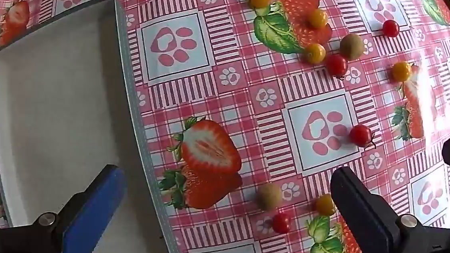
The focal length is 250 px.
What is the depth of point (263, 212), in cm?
22.0
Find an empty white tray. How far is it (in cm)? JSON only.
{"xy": [63, 111], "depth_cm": 23.9}
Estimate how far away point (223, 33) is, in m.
0.25
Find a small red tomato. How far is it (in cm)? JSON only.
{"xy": [281, 222], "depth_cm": 20.4}
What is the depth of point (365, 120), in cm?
23.1
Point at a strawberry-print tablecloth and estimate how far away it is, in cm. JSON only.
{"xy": [232, 31], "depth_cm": 25.3}
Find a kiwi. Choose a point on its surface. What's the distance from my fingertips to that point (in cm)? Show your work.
Where the fingertips would meet: pixel (225, 160), depth ≈ 13.1 cm
Kiwi: pixel (269, 196), depth ≈ 20.4 cm
Ahead = object depth - fingertip depth = 20.4 - 13.1 = 7.3 cm
Right of the fingertips ≈ 3.8 cm
Down from the fingertips ≈ 5.4 cm
Distance = √(ahead² + right² + down²) = √(7.3² + 3.8² + 5.4²) = 9.8 cm
